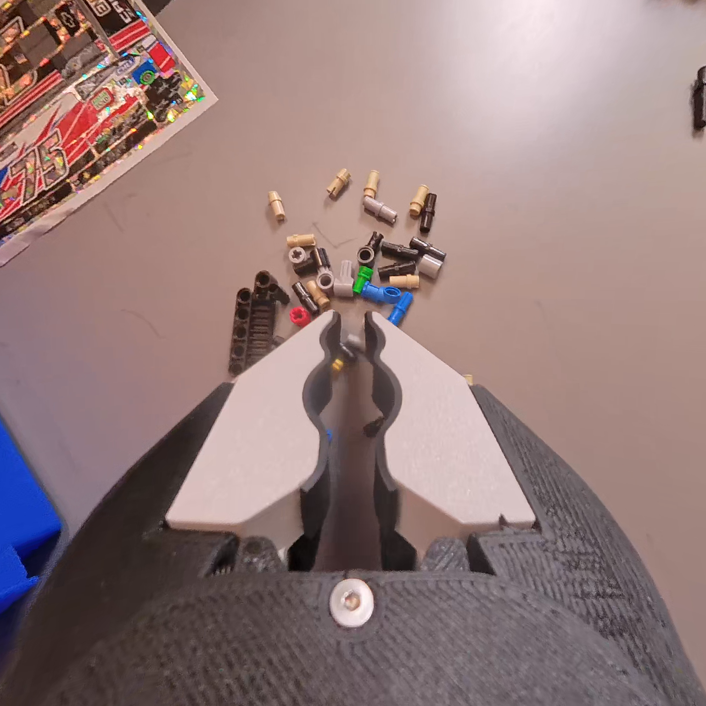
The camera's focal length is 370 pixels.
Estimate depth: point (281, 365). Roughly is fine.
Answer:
10 cm
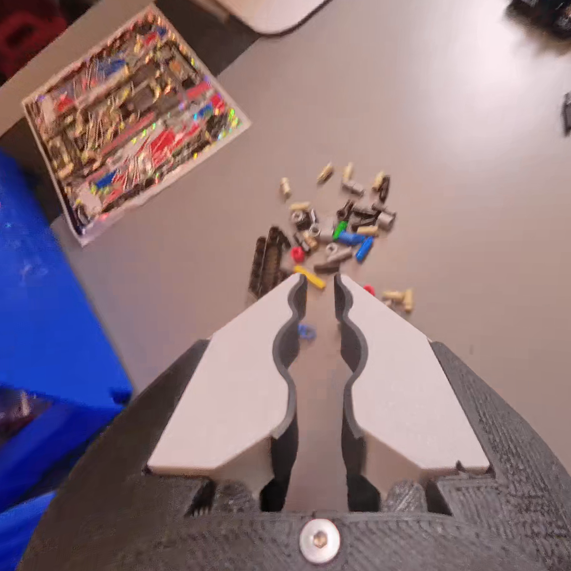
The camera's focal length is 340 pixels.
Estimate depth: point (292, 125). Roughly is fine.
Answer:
26 cm
